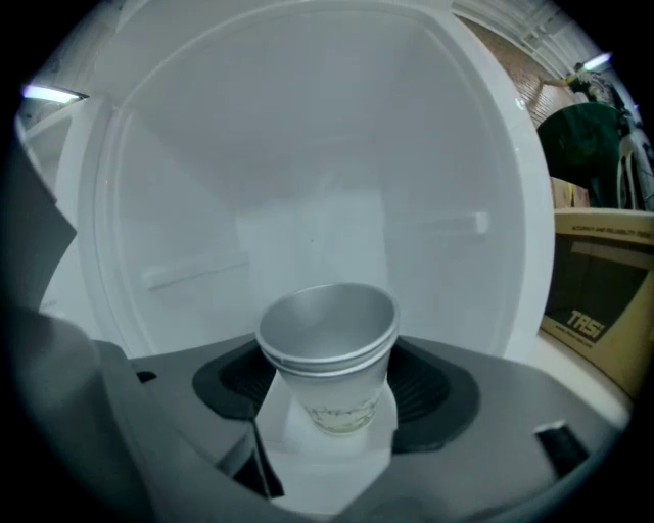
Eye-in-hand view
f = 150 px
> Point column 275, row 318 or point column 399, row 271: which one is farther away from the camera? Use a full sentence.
Ranking point column 275, row 318 and point column 399, row 271 by depth, the farther comes out as point column 399, row 271.
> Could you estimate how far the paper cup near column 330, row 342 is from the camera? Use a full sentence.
The distance between the lens and the paper cup near column 330, row 342 is 9.7 cm.
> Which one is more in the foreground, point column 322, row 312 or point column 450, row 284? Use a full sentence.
Between point column 322, row 312 and point column 450, row 284, the one that comes first in depth is point column 322, row 312.
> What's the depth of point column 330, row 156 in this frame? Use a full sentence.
The camera sees point column 330, row 156 at a depth of 17.4 cm.
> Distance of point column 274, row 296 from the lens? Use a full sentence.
The camera is separated from point column 274, row 296 by 21.0 cm.
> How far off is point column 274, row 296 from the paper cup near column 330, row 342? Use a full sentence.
The paper cup near column 330, row 342 and point column 274, row 296 are 13.7 cm apart.
